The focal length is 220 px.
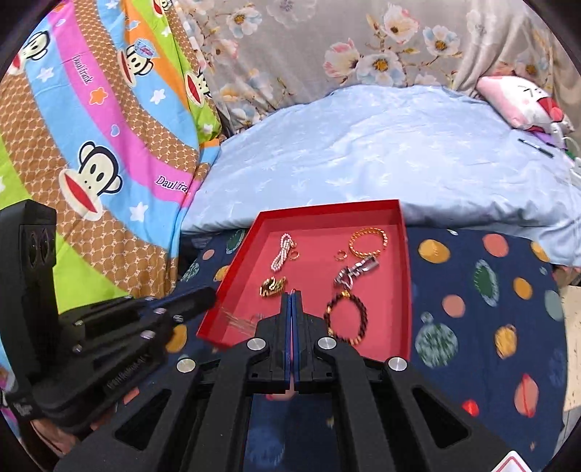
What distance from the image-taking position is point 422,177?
34.5 cm

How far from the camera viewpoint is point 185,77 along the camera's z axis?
0.691m

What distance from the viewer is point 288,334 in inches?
3.48

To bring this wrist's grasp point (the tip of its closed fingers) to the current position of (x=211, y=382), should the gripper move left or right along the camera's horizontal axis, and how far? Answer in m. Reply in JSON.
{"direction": "left", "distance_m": 0.028}

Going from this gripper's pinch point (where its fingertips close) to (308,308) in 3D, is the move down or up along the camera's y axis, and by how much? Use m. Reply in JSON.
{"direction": "down", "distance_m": 0.046}

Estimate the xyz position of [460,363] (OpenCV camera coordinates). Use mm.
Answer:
(179, 126, 163)

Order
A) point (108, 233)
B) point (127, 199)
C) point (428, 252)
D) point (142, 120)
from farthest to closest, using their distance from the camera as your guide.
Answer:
point (142, 120)
point (127, 199)
point (108, 233)
point (428, 252)

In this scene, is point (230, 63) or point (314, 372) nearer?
point (314, 372)

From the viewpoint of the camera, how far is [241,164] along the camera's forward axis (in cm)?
63.1

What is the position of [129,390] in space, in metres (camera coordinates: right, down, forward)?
(-0.069, 0.062, 0.062)

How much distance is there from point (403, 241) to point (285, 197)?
247 mm

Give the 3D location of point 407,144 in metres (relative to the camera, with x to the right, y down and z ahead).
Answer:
(0.275, -0.238, 0.447)

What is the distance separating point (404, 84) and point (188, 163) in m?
0.956

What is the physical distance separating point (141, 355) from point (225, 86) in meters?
1.207

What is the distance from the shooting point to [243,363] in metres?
0.067

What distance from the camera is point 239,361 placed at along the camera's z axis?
68mm

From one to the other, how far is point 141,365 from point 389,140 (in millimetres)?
603

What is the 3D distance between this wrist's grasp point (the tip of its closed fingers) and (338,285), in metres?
0.175

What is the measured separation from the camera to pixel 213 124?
2.809 ft

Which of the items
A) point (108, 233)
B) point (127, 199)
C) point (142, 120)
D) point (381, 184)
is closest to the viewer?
point (381, 184)

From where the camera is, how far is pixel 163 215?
512 mm

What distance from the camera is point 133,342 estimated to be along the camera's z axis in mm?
83

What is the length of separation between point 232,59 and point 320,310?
3.663ft

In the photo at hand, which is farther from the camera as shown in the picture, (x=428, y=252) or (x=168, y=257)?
(x=168, y=257)

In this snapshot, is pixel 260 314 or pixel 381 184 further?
pixel 381 184

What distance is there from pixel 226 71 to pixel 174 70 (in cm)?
28.7

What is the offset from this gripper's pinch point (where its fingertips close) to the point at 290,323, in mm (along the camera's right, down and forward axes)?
(-2, -1, -33)
